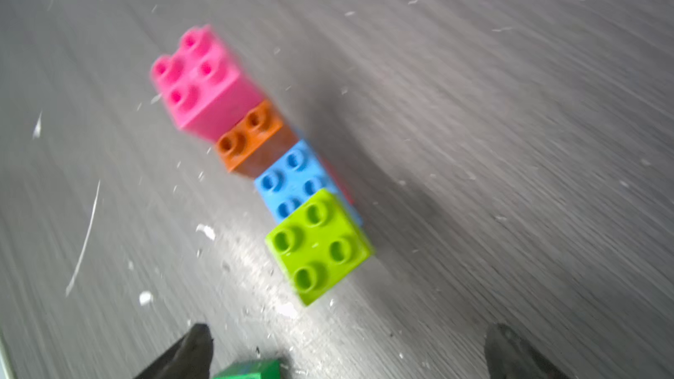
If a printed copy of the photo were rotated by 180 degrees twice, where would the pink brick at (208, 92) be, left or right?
left
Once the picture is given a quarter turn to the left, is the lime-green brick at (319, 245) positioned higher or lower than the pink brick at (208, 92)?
higher
